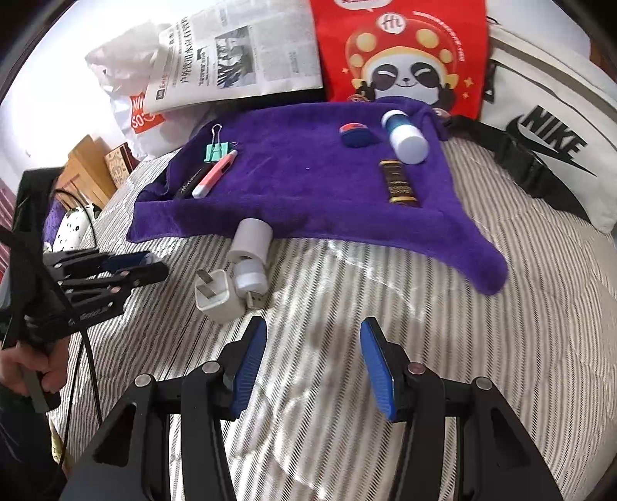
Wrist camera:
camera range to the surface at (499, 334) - 0.120 metres
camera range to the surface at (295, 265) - 0.180 metres
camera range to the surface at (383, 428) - 0.107 metres
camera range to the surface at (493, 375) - 0.107 metres
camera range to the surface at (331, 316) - 0.153 metres
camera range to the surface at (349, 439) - 0.107 metres
